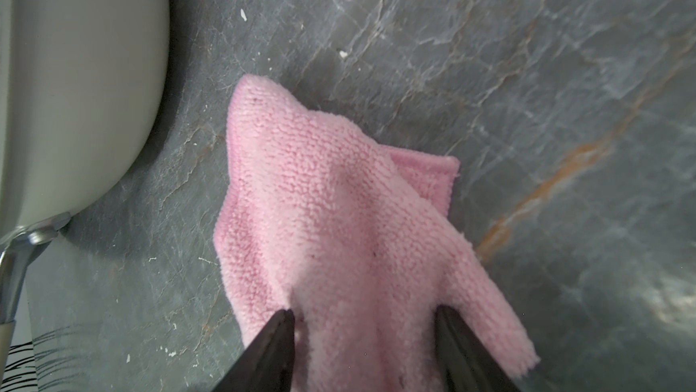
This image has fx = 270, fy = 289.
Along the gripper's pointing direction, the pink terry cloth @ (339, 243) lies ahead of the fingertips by 0.9 cm.
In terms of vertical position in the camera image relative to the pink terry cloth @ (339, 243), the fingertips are further down.
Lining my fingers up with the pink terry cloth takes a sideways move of 1.0 cm left.
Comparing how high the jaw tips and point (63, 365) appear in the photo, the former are higher.
